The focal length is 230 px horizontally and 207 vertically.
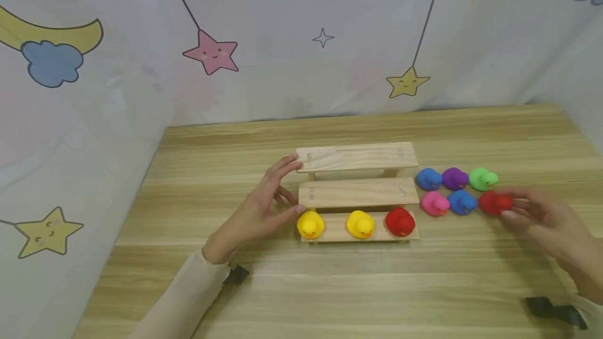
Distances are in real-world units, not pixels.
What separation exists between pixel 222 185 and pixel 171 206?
0.12m

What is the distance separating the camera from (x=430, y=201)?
0.43m

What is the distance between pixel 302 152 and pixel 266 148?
0.610 ft

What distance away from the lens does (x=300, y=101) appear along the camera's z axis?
0.59 metres

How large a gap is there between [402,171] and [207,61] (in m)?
0.45

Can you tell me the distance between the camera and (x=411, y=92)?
525 mm

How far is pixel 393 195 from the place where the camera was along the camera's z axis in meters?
0.39

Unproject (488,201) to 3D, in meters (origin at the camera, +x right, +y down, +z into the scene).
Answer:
(0.324, 0.063, 0.409)

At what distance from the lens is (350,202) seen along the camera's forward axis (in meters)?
0.39

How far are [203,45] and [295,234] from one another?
17.33 inches

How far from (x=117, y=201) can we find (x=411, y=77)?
692 millimetres

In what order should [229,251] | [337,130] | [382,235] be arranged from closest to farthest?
[229,251] → [382,235] → [337,130]

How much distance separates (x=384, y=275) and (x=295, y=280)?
152mm

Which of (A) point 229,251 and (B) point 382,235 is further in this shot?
(B) point 382,235

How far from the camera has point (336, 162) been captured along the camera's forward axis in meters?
0.39

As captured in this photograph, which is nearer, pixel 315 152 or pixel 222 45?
pixel 315 152

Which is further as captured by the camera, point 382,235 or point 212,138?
point 212,138

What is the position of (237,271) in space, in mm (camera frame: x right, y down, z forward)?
(-115, 192, 388)

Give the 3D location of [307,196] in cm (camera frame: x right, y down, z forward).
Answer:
(0.4, 5.4, 40.3)

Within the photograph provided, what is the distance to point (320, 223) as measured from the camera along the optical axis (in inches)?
15.72

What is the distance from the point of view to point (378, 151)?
1.280ft

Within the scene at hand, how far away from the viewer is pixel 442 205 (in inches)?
16.28

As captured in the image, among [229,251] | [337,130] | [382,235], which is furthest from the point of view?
[337,130]
